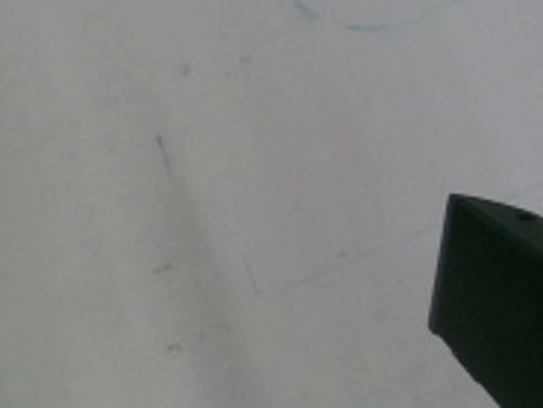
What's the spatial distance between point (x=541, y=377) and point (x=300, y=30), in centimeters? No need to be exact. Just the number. 17
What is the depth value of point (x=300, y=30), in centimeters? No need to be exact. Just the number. 23
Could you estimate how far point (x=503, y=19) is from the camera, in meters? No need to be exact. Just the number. 0.25
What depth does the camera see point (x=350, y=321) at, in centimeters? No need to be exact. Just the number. 23
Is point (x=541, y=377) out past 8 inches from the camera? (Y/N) N
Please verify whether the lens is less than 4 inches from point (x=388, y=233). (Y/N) N
